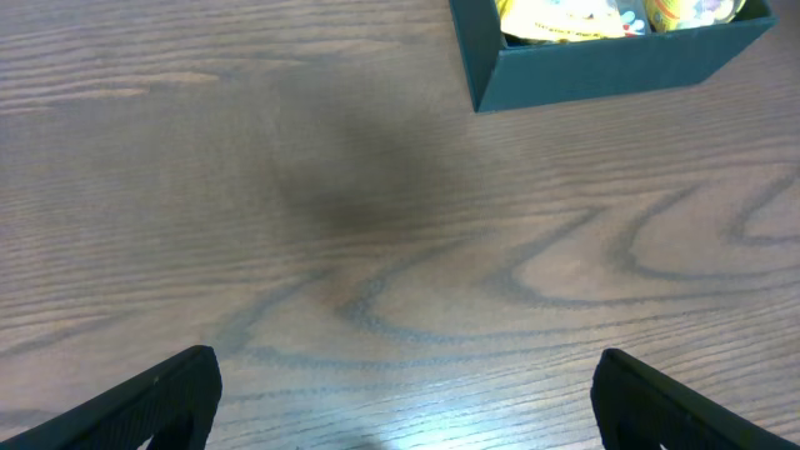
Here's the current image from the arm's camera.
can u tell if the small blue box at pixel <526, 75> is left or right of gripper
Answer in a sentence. The small blue box at pixel <526, 75> is positioned to the gripper's right.
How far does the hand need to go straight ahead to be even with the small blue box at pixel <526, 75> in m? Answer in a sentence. To be level with the small blue box at pixel <526, 75>, the gripper must still advance 0.239 m.
